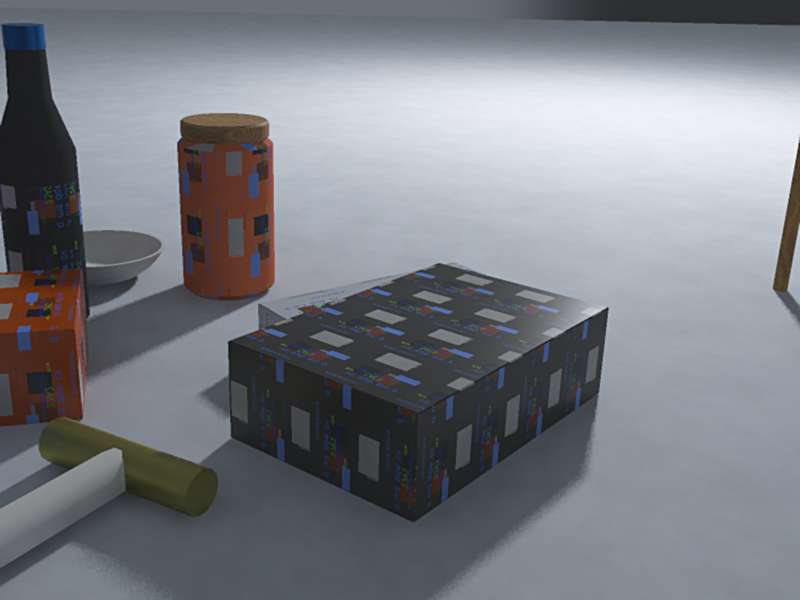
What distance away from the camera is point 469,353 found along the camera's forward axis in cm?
56.0

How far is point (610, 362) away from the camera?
721 millimetres

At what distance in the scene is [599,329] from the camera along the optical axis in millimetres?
641

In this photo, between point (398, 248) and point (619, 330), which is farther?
point (398, 248)

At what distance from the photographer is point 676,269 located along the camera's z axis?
0.95m

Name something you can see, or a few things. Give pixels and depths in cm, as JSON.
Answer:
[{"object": "bottle", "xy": [37, 164], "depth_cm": 70.3}, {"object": "jar", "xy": [226, 205], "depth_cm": 78.7}]

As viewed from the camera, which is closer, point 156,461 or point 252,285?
point 156,461

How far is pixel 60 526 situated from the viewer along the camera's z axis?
0.48m

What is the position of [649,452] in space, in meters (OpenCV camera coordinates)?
(0.156, 0.096, 0.589)

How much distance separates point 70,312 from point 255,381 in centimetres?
14.3

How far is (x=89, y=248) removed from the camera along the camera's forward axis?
907 mm

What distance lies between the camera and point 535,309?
635mm

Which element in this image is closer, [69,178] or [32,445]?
[32,445]

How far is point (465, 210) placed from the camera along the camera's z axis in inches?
45.20

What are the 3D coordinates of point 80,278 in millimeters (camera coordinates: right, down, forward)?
(-229, -15, 675)

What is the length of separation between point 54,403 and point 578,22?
4.86 meters

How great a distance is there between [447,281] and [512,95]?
1565 millimetres

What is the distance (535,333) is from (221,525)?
226 millimetres
